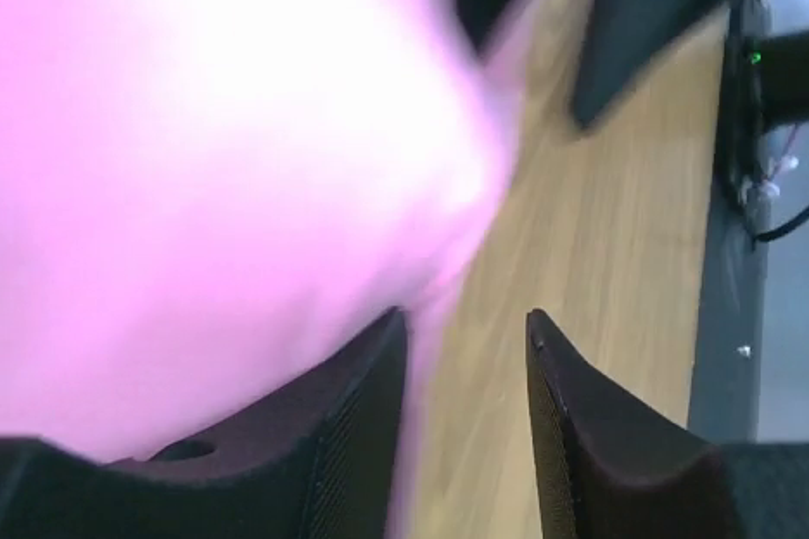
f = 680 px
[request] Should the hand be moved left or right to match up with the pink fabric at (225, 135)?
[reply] Left.
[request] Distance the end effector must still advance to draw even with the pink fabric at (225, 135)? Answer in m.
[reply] 0.005 m.
